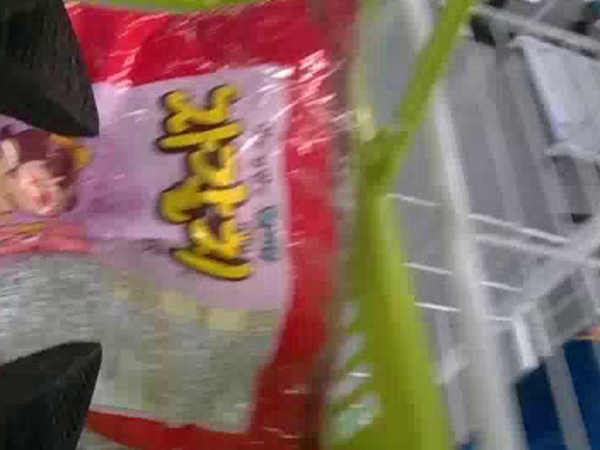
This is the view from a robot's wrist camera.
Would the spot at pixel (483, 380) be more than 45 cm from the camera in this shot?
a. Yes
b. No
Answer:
b. No
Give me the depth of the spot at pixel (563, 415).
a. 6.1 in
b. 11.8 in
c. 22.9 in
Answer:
b. 11.8 in
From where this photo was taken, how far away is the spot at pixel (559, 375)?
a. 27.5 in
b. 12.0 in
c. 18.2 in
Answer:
b. 12.0 in
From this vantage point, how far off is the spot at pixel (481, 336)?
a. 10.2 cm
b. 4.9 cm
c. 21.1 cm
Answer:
c. 21.1 cm
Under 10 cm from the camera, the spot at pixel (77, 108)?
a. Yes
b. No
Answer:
b. No
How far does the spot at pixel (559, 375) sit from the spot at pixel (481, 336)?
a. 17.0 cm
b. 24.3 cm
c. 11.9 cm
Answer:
c. 11.9 cm
